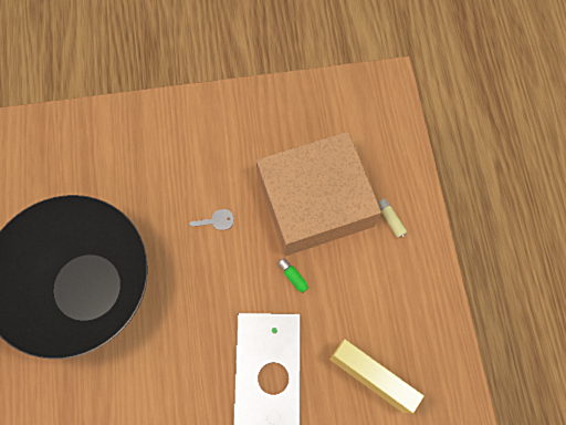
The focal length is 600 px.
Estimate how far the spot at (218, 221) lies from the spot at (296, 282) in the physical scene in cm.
Roughly 12.4 centimetres.
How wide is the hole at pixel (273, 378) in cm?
Roughly 3.6 centimetres.
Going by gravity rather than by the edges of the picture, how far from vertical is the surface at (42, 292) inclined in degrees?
Roughly 43 degrees.
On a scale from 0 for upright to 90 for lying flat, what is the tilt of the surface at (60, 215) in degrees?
Roughly 28 degrees.
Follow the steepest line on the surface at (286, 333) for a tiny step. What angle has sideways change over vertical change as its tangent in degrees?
Roughly 90 degrees.
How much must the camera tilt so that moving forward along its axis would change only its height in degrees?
Roughly 18 degrees.
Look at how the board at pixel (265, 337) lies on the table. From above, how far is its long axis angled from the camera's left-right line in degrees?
Roughly 89 degrees.
